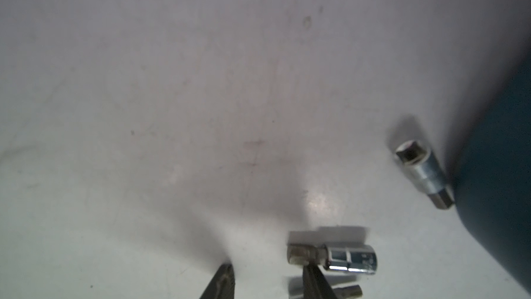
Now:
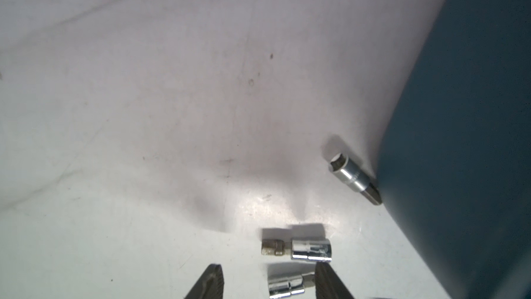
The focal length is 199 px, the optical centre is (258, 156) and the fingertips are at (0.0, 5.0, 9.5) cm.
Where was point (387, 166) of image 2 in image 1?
[473, 161]
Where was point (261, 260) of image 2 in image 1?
[284, 267]
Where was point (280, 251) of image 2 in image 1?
[312, 261]
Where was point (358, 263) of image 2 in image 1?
[395, 269]
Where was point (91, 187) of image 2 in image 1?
[54, 171]
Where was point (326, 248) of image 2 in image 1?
[371, 258]
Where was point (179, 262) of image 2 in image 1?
[179, 267]
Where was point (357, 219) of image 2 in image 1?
[408, 222]
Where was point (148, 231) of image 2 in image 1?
[139, 230]
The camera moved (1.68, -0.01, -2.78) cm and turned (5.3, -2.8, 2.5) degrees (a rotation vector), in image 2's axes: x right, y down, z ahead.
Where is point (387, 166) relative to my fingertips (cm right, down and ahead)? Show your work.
Same point in image 1: (473, 161)
Lens distortion: small
Without the rotation = (473, 161) rotated by (-5.3, 2.8, -2.5) degrees = (497, 170)
Shift in x = 497 - 387 = 110 px
Pixels from centre = 497 - 258 = 239 px
Depth = (focal length * move right - pixels from centre * move ahead) / shift = (199 * 1.68 - 239 * (-2.78)) / 110 = (334.32 - (-664.42)) / 110 = 998.74 / 110 = 9.1 cm
Right of the camera = (x - centre x) * depth / focal length = (387 - 258) * 9.1 / 199 = 5.9 cm
Down from the camera = (y - centre y) * depth / focal length = (166 - 156) * 9.1 / 199 = 0.5 cm
Offset = (right, down, depth) - fingertips = (5.9, 0.5, 9.1) - (0.0, 5.0, 9.5) = (5.9, -4.5, -0.4) cm
Between the fingers? no
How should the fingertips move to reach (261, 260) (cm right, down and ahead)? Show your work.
Same point in image 1: (284, 267)
Lens distortion: small
Without the rotation = (284, 267) rotated by (-5.3, 2.8, -2.5) degrees = (301, 292)
Shift in x = 301 - 261 = 40 px
Pixels from centre = 301 - 258 = 43 px
Depth = (focal length * move right - pixels from centre * move ahead) / shift = (199 * 1.68 - 43 * (-2.78)) / 40 = (334.32 - (-119.54)) / 40 = 453.86 / 40 = 11.3 cm
Right of the camera ~ 0.2 cm
Down from the camera ~ 5.5 cm
Offset = (right, down, depth) - fingertips = (0.2, 5.5, 11.3) - (0.0, 5.0, 9.5) = (0.2, 0.5, 1.8) cm
Between the fingers? maybe
